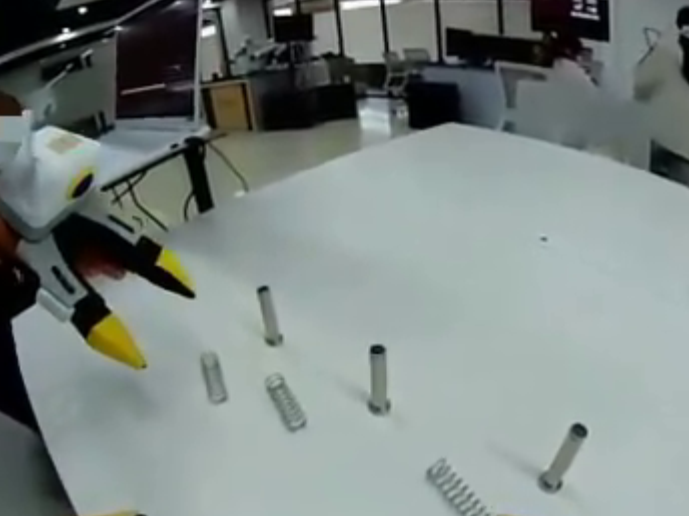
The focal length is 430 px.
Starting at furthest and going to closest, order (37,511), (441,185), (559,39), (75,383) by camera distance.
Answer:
(559,39) > (441,185) > (75,383) > (37,511)

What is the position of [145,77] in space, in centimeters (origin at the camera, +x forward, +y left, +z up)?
(64.3, 33.5, 33.6)

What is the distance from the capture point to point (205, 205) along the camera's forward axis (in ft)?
2.742

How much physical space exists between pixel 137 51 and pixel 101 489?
72.1 centimetres

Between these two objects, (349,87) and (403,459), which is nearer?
(403,459)

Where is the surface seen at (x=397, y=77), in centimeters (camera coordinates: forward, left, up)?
(558.6, -76.9, 257.6)

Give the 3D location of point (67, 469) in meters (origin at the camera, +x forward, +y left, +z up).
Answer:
(0.256, 0.223, -0.161)

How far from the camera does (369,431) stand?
0.284 m

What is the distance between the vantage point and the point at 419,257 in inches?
19.77

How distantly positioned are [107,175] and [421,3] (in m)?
6.423

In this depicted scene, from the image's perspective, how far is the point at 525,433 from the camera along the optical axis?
0.883ft

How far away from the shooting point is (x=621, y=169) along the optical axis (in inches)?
33.53

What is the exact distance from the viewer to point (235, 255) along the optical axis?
1.786ft

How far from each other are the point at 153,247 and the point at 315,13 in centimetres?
666.4

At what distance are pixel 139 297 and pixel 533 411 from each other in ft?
1.465

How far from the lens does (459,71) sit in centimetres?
448.2

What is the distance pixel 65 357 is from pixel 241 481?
27.7 cm

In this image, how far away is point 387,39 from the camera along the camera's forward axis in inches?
226.90

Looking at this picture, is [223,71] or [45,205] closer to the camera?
[45,205]

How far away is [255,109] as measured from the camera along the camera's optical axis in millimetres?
5040

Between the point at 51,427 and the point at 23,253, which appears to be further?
the point at 51,427

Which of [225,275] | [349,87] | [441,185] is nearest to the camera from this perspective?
[225,275]

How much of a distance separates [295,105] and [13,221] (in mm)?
5360
